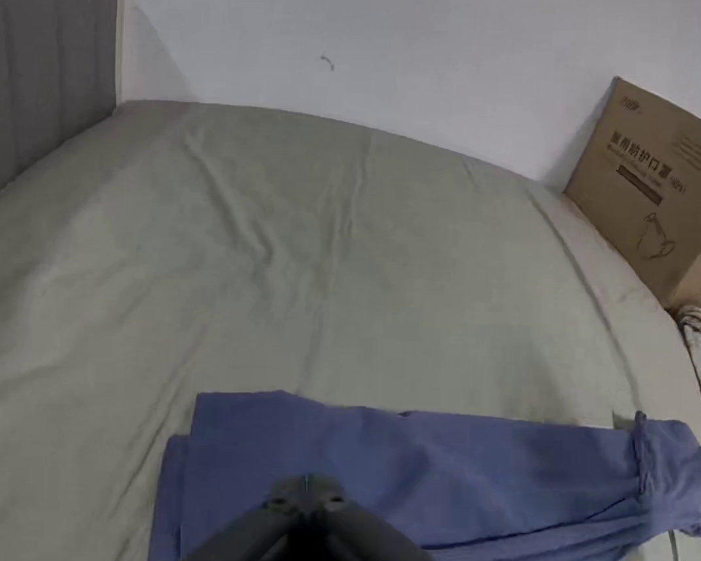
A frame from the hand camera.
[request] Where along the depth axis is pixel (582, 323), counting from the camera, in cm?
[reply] Approximately 53.4 centimetres.
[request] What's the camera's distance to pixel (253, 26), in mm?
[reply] 835 millimetres.
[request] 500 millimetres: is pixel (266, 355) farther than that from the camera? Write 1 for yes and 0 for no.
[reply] 0
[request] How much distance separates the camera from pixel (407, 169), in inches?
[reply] The camera is 32.5 inches from pixel (407, 169).
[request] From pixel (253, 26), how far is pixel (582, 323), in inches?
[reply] I get 40.0 inches.
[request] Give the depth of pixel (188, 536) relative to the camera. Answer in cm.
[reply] Estimated at 17.6 centimetres.
